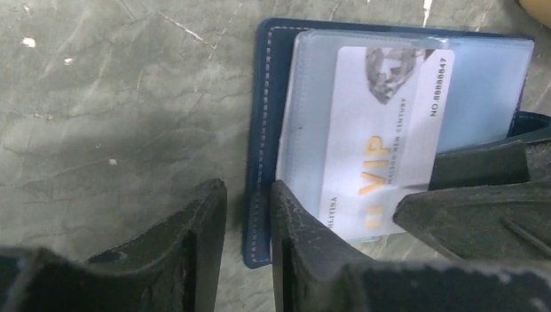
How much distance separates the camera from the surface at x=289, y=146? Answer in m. 0.148 m
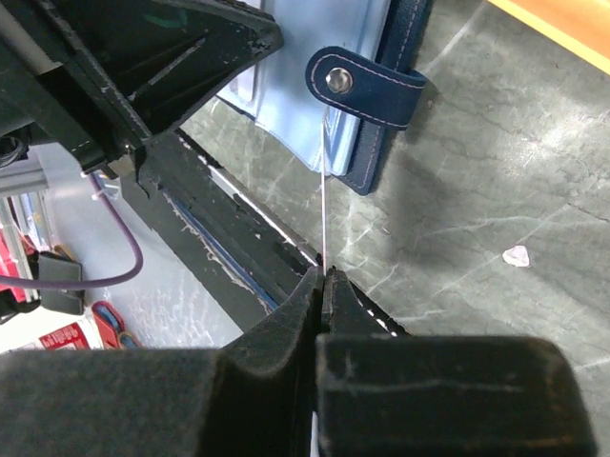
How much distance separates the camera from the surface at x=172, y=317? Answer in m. 0.459 m
